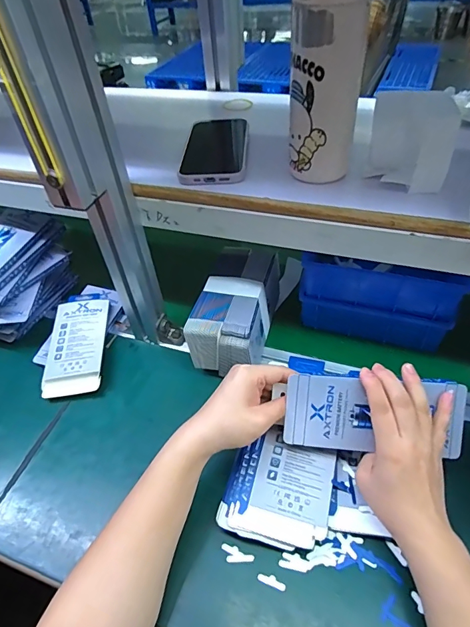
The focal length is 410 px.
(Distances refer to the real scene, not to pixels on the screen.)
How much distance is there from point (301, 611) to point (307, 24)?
51.1 centimetres

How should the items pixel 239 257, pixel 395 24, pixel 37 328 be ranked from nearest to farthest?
pixel 239 257 → pixel 37 328 → pixel 395 24

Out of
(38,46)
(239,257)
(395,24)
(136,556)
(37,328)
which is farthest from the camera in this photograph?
(395,24)

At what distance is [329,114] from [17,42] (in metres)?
0.259

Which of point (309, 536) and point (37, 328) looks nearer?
point (309, 536)

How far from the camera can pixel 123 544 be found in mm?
354

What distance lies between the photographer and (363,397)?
0.403 metres

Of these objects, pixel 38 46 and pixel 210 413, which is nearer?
pixel 38 46

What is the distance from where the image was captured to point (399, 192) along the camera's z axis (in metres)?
0.416

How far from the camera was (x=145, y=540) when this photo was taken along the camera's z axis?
0.354m

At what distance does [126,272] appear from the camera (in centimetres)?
50.8

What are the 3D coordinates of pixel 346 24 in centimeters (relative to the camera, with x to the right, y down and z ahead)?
(8.9, -23.1, 32.6)

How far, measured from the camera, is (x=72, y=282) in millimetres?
683

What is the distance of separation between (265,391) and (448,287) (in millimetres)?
252

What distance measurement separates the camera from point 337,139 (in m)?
0.401

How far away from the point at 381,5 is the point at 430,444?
106.7cm

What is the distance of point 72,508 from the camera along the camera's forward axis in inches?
17.58

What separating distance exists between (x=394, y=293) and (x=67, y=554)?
466 mm

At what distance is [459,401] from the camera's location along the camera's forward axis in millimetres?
402

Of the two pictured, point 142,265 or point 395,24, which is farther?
point 395,24

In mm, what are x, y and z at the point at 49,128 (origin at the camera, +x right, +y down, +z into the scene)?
(-154, -154, 339)

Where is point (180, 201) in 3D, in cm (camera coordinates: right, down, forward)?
(-6.1, -12.5, 45.4)

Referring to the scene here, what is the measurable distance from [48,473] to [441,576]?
1.352ft
